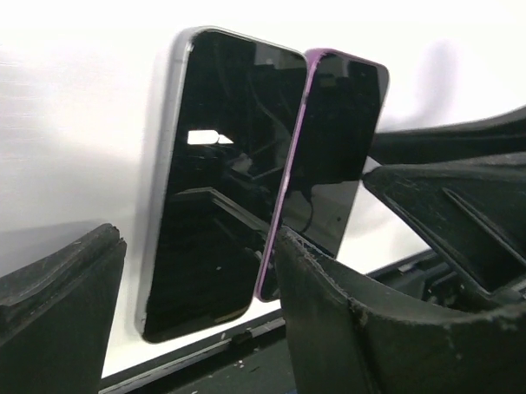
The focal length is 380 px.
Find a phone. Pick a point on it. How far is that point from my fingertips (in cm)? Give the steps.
Where the fingertips would meet: pixel (197, 231), depth ~ 14.9 cm
Phone: pixel (238, 76), depth ~ 16.0 cm
Forward = object depth - fingertip depth = 16.0 - 14.9 = 1.1 cm
Right of the fingertips ~ 1.7 cm
Down from the fingertips ~ -6.4 cm
Total distance = sqrt(forward**2 + right**2 + down**2) = sqrt(1.1**2 + 1.7**2 + (-6.4)**2) = 6.7 cm
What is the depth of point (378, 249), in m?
0.309
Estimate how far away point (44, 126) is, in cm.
12.8
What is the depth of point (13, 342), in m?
0.069
